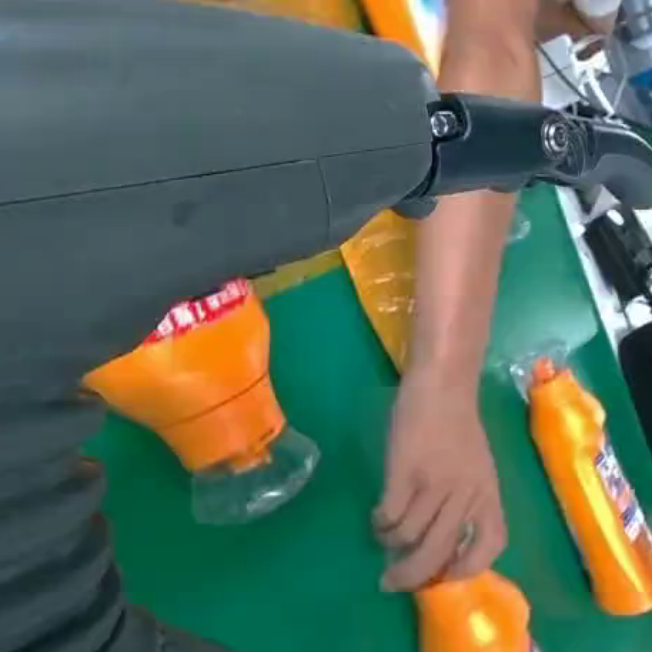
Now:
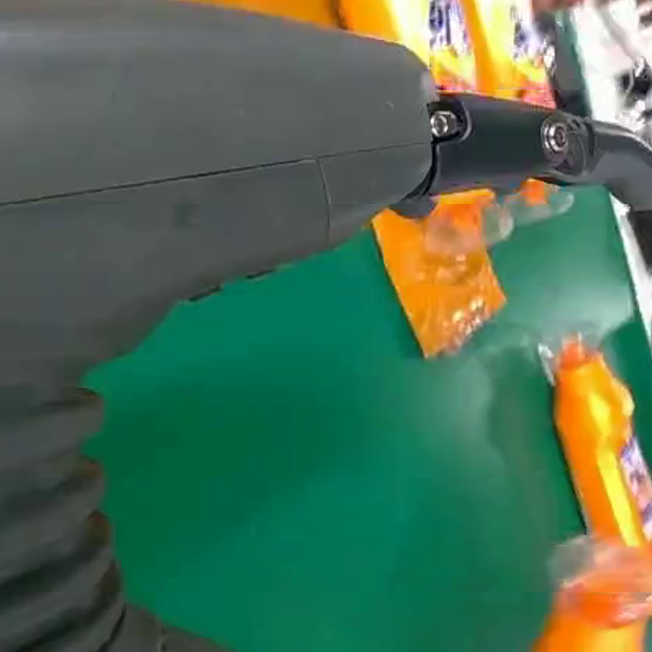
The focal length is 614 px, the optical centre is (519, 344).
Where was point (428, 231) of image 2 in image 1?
[396, 265]
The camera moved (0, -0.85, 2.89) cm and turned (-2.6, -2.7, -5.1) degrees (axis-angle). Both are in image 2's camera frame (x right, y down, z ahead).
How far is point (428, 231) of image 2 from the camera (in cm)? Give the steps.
Match in image 1: (396, 265)
Lens distortion: small
Corrected for the turn = (396, 265) rotated by (2.6, 2.7, 5.1) degrees = (434, 228)
Disparity in x = 434 - 428 = 6 px, too small to triangulate
Depth by eye: about 44.9 cm
